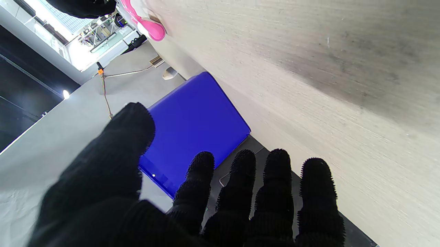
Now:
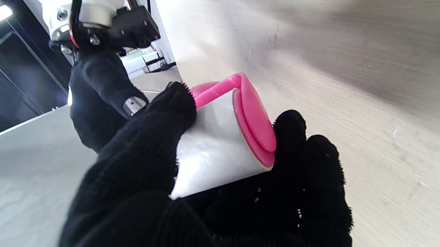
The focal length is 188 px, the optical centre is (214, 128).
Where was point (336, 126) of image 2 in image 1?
[280, 55]
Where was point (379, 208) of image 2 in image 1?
[341, 131]
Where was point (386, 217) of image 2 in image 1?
[349, 139]
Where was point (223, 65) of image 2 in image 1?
[175, 21]
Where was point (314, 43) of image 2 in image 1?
out of view
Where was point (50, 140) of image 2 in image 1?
[50, 145]
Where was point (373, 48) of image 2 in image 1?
out of view
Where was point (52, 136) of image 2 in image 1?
[51, 141]
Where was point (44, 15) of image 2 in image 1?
out of view
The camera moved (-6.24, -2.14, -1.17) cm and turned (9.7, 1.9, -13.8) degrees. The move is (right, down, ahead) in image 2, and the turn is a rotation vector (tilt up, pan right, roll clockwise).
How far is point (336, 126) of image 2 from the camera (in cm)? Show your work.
Match in image 1: (280, 55)
Lens distortion: small
Corrected for the turn = (280, 55) rotated by (-9.7, -1.9, 13.8) degrees = (281, 106)
Disparity in x = 281 − 336 = -55 px
Pixels from centre = 281 − 214 = 67 px
Depth = (focal length × move right − pixels from centre × move ahead) / disparity = (188 × (-6.24) − 67 × (-1.17)) / (-55) = (-1173.12 − (-78.39)) / (-55) = -1094.73 / (-55) = 19.9 cm
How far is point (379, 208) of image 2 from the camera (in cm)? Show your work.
Match in image 1: (341, 131)
Lens distortion: small
Corrected for the turn = (341, 131) rotated by (-9.7, -1.9, 13.8) degrees = (328, 193)
Disparity in x = 328 − 379 = -51 px
Pixels from centre = 328 − 214 = 114 px
Depth = (focal length × move right − pixels from centre × move ahead) / disparity = (188 × (-6.24) − 114 × (-1.17)) / (-51) = (-1173.12 − (-133.38)) / (-51) = -1039.74 / (-51) = 20.4 cm
